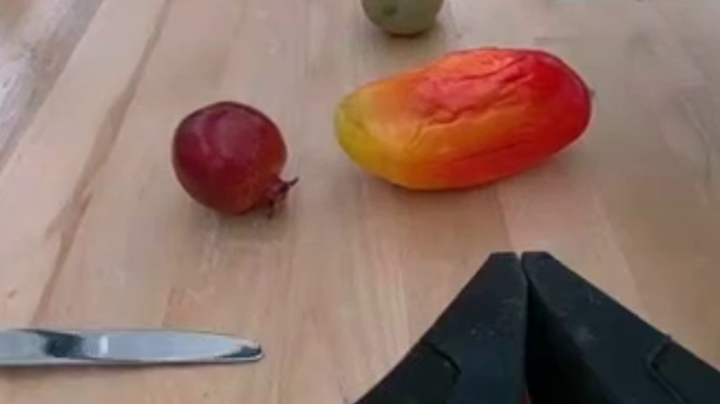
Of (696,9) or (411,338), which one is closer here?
(411,338)

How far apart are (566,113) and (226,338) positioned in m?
0.18

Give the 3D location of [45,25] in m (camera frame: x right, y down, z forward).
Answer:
(-0.205, -0.117, 0.487)

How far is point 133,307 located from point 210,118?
84 mm

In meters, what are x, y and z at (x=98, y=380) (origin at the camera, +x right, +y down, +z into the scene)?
(-0.093, 0.064, 0.274)

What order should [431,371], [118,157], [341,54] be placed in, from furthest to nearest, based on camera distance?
[341,54] → [118,157] → [431,371]

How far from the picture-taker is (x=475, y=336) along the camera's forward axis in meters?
0.07

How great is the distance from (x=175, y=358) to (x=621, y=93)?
0.27 meters

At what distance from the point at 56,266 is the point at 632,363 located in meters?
0.29

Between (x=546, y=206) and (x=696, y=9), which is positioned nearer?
(x=546, y=206)

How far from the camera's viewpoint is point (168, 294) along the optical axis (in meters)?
0.30

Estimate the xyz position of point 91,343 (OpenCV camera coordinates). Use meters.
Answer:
(-0.098, 0.052, 0.281)

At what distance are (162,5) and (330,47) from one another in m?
0.14

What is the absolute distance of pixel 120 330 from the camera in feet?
0.94

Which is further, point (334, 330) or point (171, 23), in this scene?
point (171, 23)

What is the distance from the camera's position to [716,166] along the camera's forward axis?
338 mm

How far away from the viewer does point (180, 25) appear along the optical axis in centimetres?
47.7

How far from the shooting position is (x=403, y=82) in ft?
1.06

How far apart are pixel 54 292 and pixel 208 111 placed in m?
0.10

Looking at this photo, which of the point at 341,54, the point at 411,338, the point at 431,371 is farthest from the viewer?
the point at 341,54

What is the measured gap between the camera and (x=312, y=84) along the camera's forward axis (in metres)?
0.41

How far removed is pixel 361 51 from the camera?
0.44 metres

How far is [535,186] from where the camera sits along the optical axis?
0.34 metres
